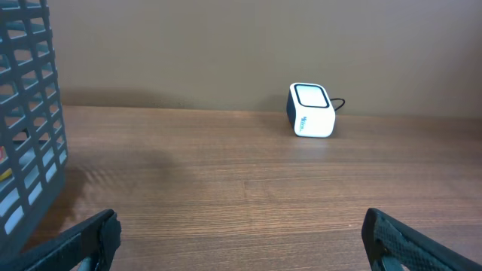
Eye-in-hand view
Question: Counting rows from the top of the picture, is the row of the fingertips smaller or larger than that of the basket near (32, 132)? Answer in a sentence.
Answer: The row number is larger for the fingertips.

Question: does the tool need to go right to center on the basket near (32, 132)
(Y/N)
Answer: N

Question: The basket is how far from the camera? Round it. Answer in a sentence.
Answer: From the lens, the basket is about 25 cm away.

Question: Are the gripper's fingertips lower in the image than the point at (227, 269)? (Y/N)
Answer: N.

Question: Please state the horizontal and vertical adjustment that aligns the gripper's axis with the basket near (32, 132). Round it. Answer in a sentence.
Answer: The alignment correction needed for the basket near (32, 132) in the end effector's frame is 21 cm to the left and 3 cm down.

